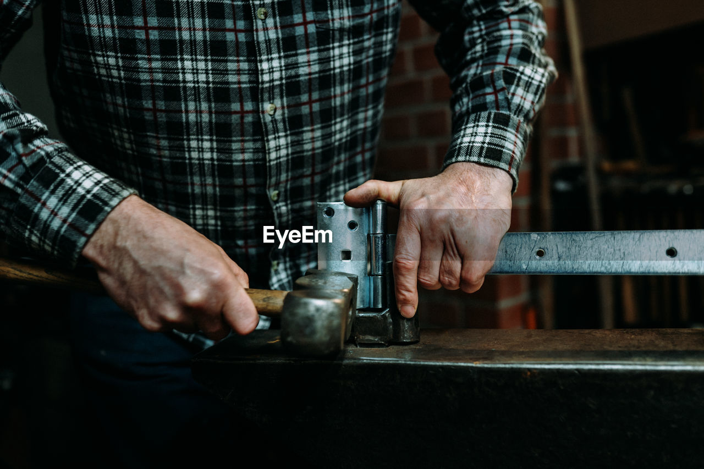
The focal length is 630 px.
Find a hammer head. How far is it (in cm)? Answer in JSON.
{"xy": [319, 313], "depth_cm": 58.2}
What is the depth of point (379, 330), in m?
0.70
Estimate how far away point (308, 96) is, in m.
0.87
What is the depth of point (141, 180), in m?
0.86
